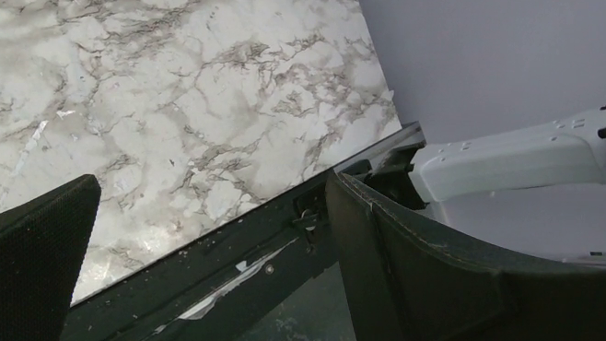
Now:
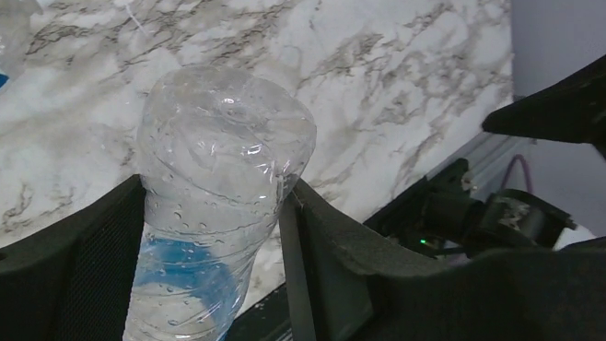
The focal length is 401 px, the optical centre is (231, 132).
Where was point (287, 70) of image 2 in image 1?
[192, 53]
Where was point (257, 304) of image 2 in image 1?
[180, 251]
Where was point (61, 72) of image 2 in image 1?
[14, 15]
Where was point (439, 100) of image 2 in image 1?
[330, 106]
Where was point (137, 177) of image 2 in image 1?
on the gripper
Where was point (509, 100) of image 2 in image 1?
[397, 121]
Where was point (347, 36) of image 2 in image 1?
[239, 40]
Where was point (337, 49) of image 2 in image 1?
[232, 47]
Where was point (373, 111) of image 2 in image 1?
[270, 101]
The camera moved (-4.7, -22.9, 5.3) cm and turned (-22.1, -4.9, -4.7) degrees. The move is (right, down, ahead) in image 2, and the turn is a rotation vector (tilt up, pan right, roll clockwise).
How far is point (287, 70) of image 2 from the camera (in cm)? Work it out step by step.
Match in image 1: (192, 53)
Lens distortion: small
Corrected for the turn = (192, 53) rotated by (22.1, 4.9, 4.7) degrees = (238, -132)
Disparity in y = -132 − 70 = -202 px
Pixels from centre = -132 − 132 = -264 px
Depth = (focal length × move down − pixels from centre × move ahead) ÷ disparity = (401 × (-22.9) − (-264) × 5.3) ÷ (-202) = (-9182.9 − (-1399.2)) ÷ (-202) = -7783.7 ÷ (-202) = 38.5 cm
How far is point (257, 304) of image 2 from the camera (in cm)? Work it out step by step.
Match in image 1: (180, 251)
Lens distortion: small
Corrected for the turn = (180, 251) rotated by (22.1, 4.9, 4.7) degrees = (213, 90)
Disparity in y = 90 − 304 = -214 px
Pixels from centre = 90 − 132 = -42 px
Depth = (focal length × move down − pixels from centre × move ahead) ÷ disparity = (401 × (-22.9) − (-42) × 5.3) ÷ (-214) = (-9182.9 − (-222.6)) ÷ (-214) = -8960.3 ÷ (-214) = 41.9 cm
